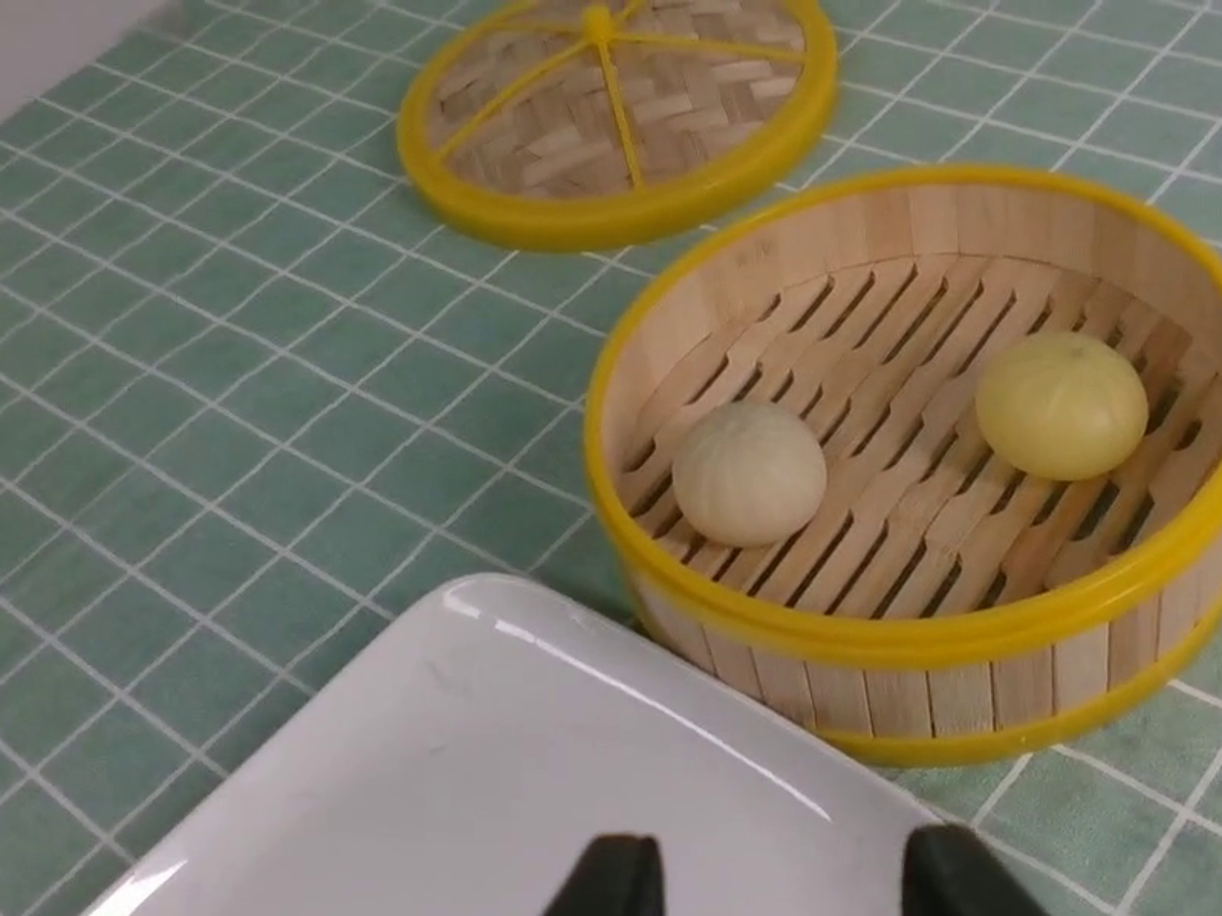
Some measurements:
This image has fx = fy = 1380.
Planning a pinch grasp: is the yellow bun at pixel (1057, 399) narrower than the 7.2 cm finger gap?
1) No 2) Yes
2
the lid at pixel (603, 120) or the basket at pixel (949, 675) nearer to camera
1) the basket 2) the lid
1
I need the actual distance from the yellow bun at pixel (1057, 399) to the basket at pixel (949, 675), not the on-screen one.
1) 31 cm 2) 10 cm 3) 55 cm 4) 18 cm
2
